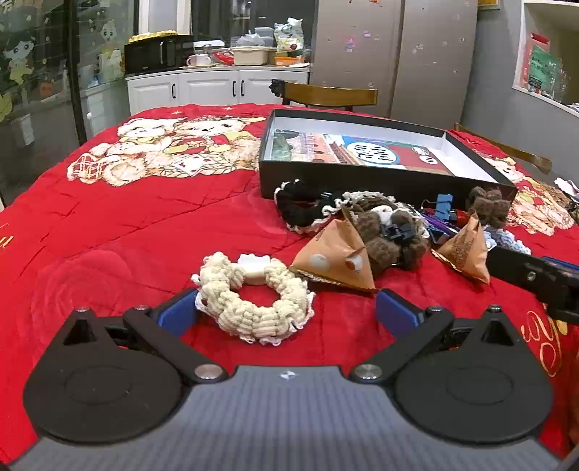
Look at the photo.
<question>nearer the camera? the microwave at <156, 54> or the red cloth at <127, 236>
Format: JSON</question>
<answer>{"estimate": "red cloth"}</answer>
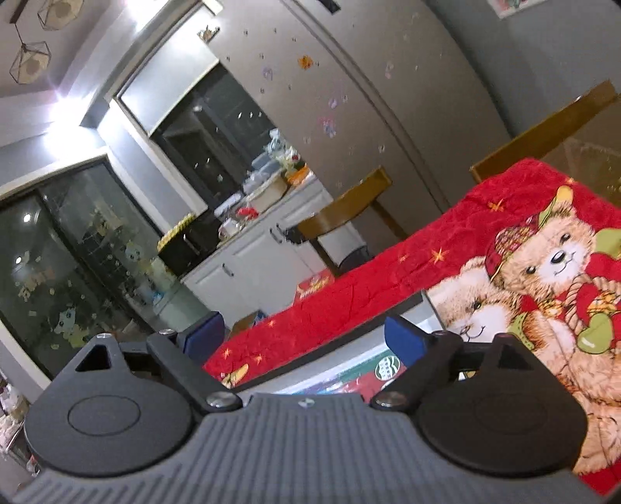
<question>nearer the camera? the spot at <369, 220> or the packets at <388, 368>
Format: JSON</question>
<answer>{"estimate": "packets at <388, 368>"}</answer>
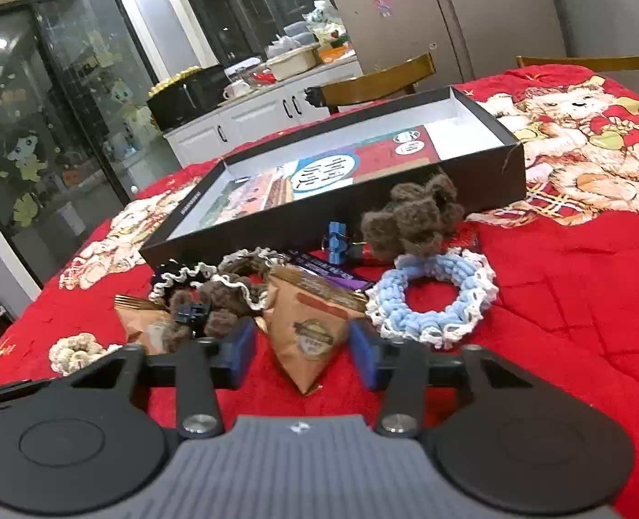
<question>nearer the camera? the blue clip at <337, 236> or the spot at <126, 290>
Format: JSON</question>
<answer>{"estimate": "blue clip at <337, 236>"}</answer>
